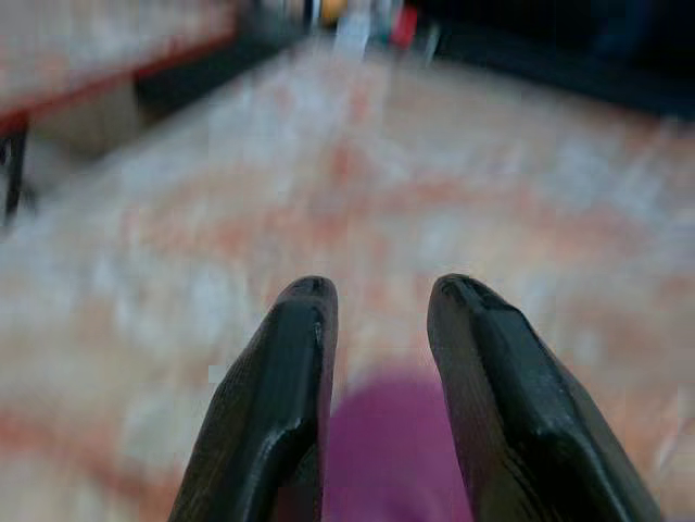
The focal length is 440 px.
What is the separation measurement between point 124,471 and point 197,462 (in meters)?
0.178

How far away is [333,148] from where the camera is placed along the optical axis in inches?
19.30

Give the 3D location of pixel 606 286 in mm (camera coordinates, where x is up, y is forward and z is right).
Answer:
(-19, 377, 217)

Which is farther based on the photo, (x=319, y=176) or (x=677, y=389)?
(x=319, y=176)

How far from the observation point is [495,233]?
412 millimetres

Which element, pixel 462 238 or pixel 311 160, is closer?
pixel 462 238

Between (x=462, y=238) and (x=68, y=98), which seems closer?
(x=462, y=238)

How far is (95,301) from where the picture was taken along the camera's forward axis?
0.274 m

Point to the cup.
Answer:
[386,458]

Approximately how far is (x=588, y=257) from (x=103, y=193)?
42.6 cm

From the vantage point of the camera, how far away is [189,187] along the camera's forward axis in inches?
15.22

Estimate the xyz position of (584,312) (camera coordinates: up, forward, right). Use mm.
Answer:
(-38, 344, 181)

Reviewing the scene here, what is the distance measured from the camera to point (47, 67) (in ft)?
1.711

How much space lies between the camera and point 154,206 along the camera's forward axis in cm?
35.9

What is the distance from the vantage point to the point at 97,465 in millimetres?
203

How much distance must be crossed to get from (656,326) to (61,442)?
402 millimetres

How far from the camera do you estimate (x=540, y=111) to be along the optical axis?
82.0 centimetres
